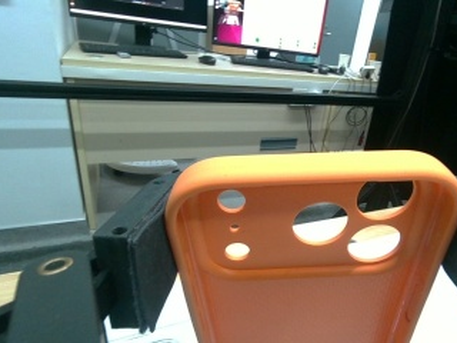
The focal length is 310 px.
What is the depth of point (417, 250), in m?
0.084
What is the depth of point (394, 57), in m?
1.377
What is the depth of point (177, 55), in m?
1.464
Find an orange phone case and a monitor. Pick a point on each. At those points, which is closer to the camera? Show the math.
Orange phone case: pixel (282, 287), depth: about 9.0 cm
Monitor: pixel (266, 26), depth: about 170.5 cm
Depths: 9.0 < 170.5
Closer: orange phone case
